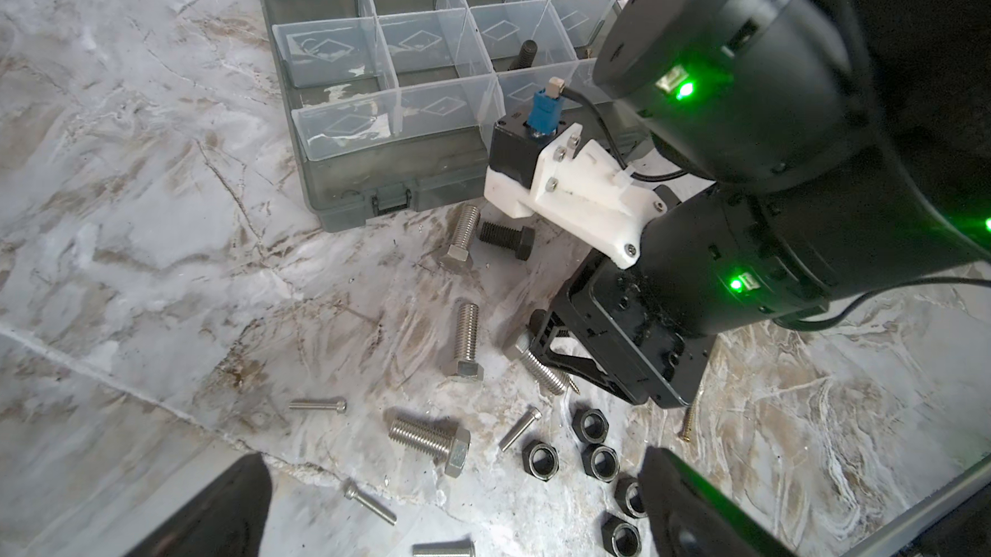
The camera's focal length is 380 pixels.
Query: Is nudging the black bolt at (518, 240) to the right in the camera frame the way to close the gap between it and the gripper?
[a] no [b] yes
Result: a
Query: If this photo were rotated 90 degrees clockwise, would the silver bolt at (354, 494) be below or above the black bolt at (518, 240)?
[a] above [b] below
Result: a
